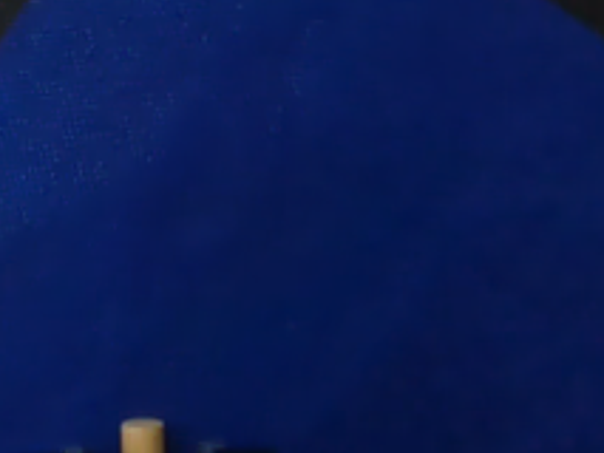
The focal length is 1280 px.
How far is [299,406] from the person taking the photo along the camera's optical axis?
0.268 meters

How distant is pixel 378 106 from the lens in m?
0.267

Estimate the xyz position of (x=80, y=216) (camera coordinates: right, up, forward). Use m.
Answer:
(-0.046, 0.002, 0.262)

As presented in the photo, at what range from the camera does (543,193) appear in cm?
27.1

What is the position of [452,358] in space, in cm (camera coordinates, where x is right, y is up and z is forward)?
(3.0, -2.7, 27.1)

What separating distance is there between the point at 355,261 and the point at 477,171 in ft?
0.103

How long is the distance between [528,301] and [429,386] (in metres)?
0.027

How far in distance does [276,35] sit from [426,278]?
5.9 cm

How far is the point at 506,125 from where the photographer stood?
0.886ft

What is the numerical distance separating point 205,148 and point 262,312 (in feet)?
0.117

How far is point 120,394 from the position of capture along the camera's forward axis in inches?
10.41

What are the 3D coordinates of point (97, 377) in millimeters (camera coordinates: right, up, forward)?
(-42, -31, 264)

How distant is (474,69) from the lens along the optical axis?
269 mm

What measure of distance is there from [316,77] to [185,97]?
27 millimetres

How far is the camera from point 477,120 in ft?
0.884

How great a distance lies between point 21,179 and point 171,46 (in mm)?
42

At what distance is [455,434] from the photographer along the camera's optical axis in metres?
0.272

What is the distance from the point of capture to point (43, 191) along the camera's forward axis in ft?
0.857
